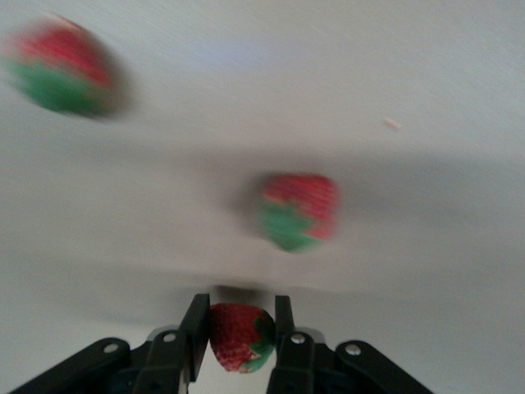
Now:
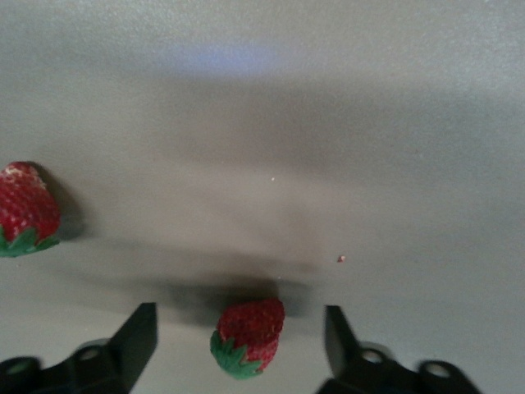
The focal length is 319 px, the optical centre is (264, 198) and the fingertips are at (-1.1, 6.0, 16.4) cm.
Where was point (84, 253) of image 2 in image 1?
[129, 132]
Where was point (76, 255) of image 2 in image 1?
[120, 135]
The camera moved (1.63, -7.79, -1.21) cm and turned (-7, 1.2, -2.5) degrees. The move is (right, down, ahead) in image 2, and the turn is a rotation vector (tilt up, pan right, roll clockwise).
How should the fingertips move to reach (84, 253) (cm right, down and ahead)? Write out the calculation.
Match in image 1: (129, 132)
Lens distortion: small
With the camera's turn undone = (129, 132) rotated by (7, -1.2, 2.5) degrees = (120, 83)
Disparity in y = 83 - 253 = -170 px
Pixels from centre = 83 - 198 = -115 px
Depth = (focal length · move down - pixels from centre · move ahead) / disparity = (319 · (-7.79) - (-115) · (-1.21)) / (-170) = (-2485.01 - 139.15) / (-170) = -2624.16 / (-170) = 15.4 cm
Right of the camera = (x - centre x) · depth / focal length = (84 - 264) · 15.4 / 319 = -8.7 cm
Down from the camera = (y - centre y) · depth / focal length = (253 - 198) · 15.4 / 319 = 2.7 cm
From the fingertips = (right, down, depth) - fingertips = (-8.7, 2.7, 15.4) - (-1.1, 6.0, 16.4) = (-7.6, -3.3, -1.0) cm
Would the fingertips close on that exact spot? no
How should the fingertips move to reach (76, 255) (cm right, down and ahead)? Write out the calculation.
Match in image 1: (120, 135)
Lens distortion: small
With the camera's turn undone = (120, 135) rotated by (7, -1.2, 2.5) degrees = (111, 86)
Disparity in y = 86 - 255 = -169 px
Pixels from centre = 86 - 198 = -112 px
Depth = (focal length · move down - pixels from centre · move ahead) / disparity = (319 · (-7.79) - (-112) · (-1.21)) / (-169) = (-2485.01 - 135.52) / (-169) = -2620.53 / (-169) = 15.5 cm
Right of the camera = (x - centre x) · depth / focal length = (76 - 264) · 15.5 / 319 = -9.1 cm
Down from the camera = (y - centre y) · depth / focal length = (255 - 198) · 15.5 / 319 = 2.8 cm
From the fingertips = (right, down, depth) - fingertips = (-9.1, 2.8, 15.5) - (-1.1, 6.0, 16.4) = (-8.0, -3.2, -0.9) cm
Would the fingertips close on that exact spot? no
